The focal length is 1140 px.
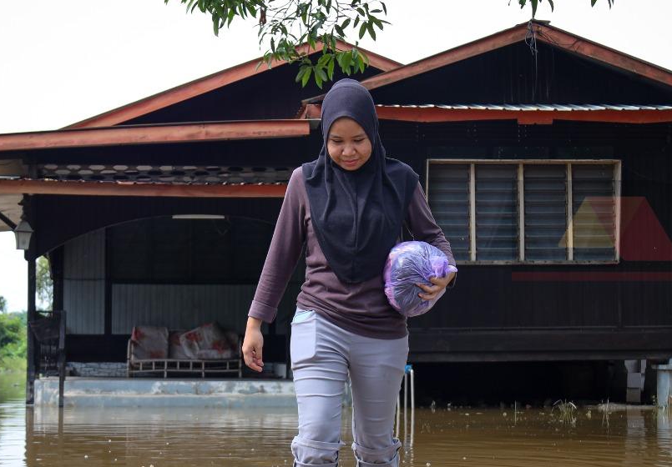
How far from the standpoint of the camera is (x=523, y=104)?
13235 millimetres

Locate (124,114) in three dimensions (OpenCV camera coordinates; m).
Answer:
(-2.90, -1.63, 15.59)

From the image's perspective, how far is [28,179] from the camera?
1258cm

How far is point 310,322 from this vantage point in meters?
4.03

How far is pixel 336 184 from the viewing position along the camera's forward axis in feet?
13.5

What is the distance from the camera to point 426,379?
15.5m

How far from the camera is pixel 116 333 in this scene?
17.6 metres

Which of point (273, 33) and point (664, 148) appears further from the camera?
point (664, 148)

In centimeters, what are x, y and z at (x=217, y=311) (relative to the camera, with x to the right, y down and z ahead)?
(-185, 122, 1778)

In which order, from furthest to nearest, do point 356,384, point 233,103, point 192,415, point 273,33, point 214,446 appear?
point 233,103, point 192,415, point 273,33, point 214,446, point 356,384

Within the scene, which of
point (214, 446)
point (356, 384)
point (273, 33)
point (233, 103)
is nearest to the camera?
point (356, 384)

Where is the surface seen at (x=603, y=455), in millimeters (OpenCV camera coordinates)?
(1734, 1440, 7425)

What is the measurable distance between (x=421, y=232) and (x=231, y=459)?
3.35 metres

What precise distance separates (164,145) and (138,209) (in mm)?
1130

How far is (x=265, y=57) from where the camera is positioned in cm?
1028

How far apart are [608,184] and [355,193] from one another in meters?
9.77

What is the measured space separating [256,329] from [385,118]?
27.5ft

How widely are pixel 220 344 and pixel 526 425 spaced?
6622 millimetres

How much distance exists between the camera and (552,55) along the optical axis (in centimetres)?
1391

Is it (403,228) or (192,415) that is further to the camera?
(192,415)

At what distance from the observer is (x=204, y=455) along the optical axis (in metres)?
7.41

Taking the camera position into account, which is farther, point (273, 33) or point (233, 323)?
point (233, 323)

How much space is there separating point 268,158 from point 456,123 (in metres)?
2.87
